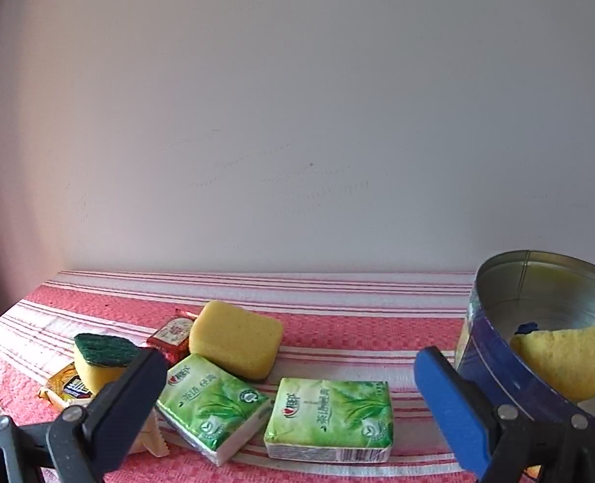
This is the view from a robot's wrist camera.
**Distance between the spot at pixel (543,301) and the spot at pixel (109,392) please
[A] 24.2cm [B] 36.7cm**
B

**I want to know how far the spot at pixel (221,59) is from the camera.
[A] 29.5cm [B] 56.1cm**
A

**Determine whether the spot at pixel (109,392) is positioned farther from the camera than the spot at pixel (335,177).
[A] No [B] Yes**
A

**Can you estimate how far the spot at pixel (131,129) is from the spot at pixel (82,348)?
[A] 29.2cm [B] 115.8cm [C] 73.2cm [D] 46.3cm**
A

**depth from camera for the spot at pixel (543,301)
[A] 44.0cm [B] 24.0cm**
B

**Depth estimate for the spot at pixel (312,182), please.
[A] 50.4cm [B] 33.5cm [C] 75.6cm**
B

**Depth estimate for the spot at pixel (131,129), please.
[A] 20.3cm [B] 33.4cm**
B

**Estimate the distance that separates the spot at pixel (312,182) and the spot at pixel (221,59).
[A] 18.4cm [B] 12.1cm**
A

